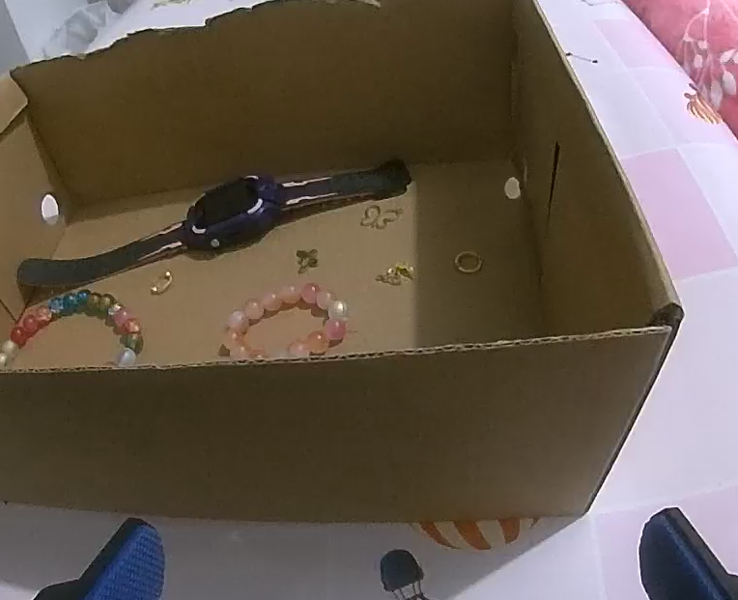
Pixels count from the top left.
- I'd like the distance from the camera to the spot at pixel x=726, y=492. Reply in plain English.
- The range from the camera to the spot at pixel x=726, y=492 is 184 millimetres.
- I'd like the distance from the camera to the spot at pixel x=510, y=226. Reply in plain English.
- The range from the camera to the spot at pixel x=510, y=226 is 295 millimetres.
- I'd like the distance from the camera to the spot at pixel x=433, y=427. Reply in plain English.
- The range from the camera to the spot at pixel x=433, y=427 is 144 millimetres.
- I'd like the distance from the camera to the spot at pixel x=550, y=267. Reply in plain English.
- The range from the camera to the spot at pixel x=550, y=267 is 238 millimetres.
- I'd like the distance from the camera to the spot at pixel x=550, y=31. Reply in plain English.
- The range from the camera to the spot at pixel x=550, y=31 is 202 millimetres.
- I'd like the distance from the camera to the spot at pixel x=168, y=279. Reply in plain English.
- The range from the camera to the spot at pixel x=168, y=279 is 303 millimetres.
